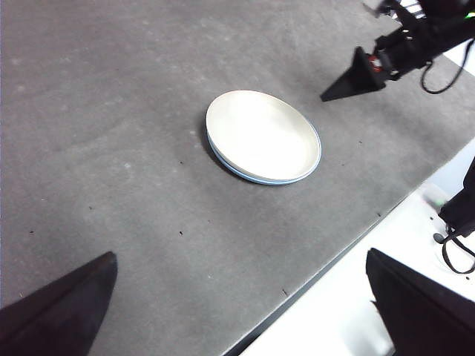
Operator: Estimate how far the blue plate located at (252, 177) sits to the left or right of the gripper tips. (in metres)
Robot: For the blue plate located at (252, 177): 0.014 metres to the right.
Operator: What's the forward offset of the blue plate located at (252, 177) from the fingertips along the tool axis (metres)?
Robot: Around 0.389 metres to go.
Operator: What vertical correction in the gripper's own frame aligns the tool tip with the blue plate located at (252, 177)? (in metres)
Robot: For the arm to point straight at the blue plate located at (252, 177), its up/down shift in the end effector's frame is 0.112 metres down.
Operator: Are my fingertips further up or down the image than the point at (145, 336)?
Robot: In the image, the fingertips appear further up.
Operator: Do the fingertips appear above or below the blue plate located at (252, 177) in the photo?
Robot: In the photo, the fingertips are below the blue plate located at (252, 177).
